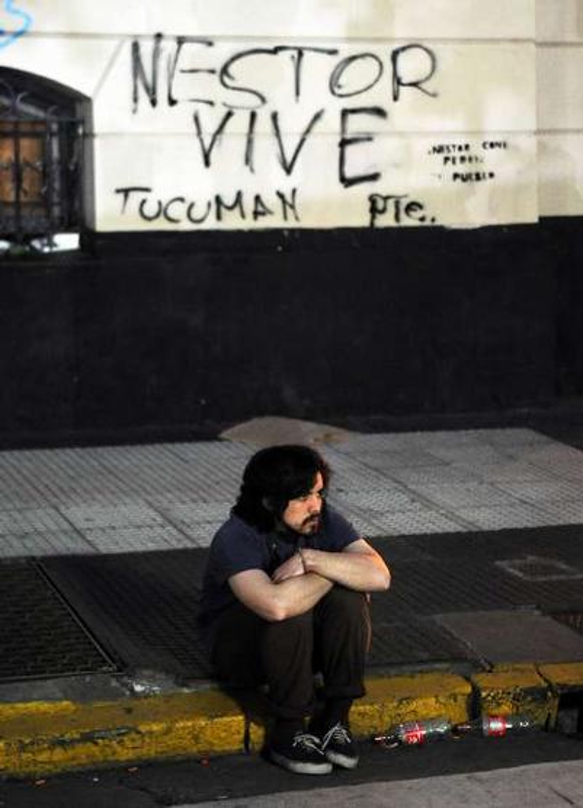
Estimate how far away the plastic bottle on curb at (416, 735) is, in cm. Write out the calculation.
Edge pixels: (372, 738), (452, 728)
Actual size ≈ 26.8 cm
Size in the image = √((452 - 372)² + (738 - 728)²) = 81 px
Focal length ≈ 3050 px
Distance = focal length · actual size / size in the image = 3050 · 26.8 / 81 = 1009.1 cm
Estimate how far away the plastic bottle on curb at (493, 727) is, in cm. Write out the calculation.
Edge pixels: (452, 726), (534, 726)
Actual size ≈ 28.1 cm
Size in the image = 534 - 452 = 82 px
Distance = focal length · actual size / size in the image = 3050 · 28.1 / 82 = 1045.2 cm
